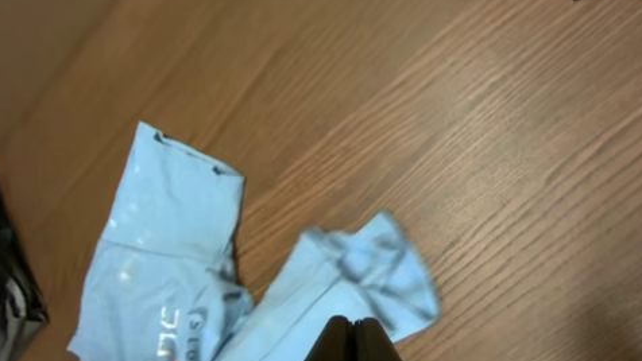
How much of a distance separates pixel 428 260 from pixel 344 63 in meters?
0.217

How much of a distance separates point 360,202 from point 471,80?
0.520 feet

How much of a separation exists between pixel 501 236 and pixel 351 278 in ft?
0.471

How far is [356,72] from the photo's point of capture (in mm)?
450

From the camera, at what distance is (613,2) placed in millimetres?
341

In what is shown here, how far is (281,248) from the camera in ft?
1.588

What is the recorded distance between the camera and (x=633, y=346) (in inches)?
12.82

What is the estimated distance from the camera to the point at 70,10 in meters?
0.611

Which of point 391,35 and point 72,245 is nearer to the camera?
point 391,35

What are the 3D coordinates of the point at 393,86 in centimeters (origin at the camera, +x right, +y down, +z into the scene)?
(7.2, -9.3, 43.0)

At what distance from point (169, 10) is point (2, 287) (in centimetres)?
45.7

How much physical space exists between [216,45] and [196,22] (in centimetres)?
4.8

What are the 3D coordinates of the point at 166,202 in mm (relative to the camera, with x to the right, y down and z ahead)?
(-193, 28, 564)

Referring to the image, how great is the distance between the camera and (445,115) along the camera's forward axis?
0.404 metres

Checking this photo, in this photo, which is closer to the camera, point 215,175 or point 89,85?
point 215,175

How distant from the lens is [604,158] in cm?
34.0

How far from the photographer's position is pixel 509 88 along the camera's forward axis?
37.8cm

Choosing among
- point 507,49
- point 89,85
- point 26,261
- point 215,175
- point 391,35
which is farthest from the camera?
point 26,261

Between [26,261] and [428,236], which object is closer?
[428,236]

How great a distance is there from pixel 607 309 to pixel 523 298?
0.209 ft

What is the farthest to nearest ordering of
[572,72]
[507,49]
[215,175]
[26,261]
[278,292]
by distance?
[26,261], [215,175], [278,292], [507,49], [572,72]

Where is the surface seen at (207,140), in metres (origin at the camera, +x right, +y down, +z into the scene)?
(-0.137, -0.048, 0.540)

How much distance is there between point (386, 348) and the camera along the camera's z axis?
3.00 inches
